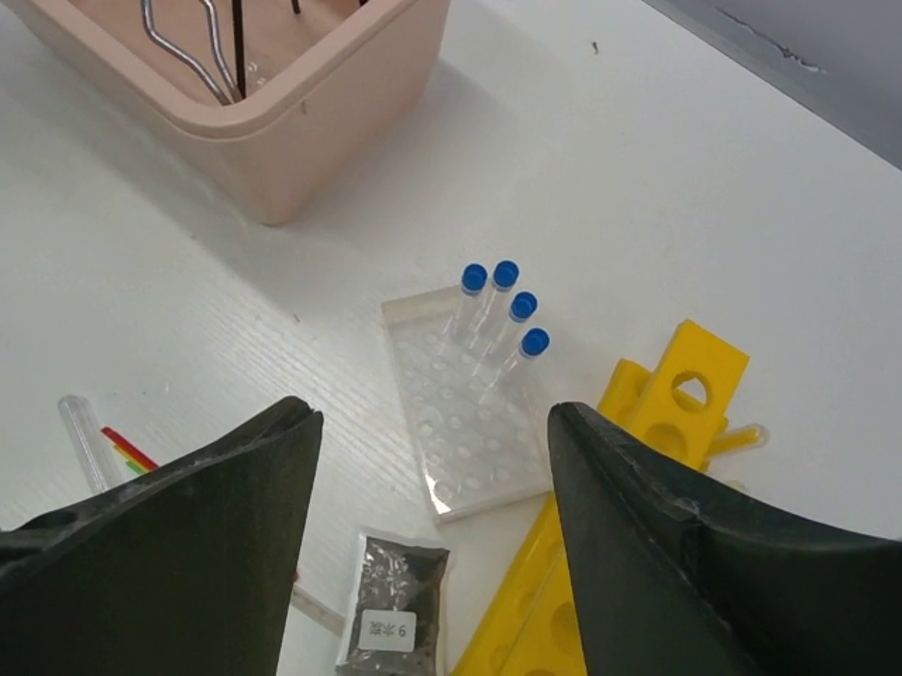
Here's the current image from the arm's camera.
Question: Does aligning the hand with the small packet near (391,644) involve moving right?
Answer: No.

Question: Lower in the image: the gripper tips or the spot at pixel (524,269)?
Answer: The gripper tips.

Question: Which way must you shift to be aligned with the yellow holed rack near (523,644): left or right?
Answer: Right.

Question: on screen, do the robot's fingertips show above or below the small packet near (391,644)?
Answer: Above.

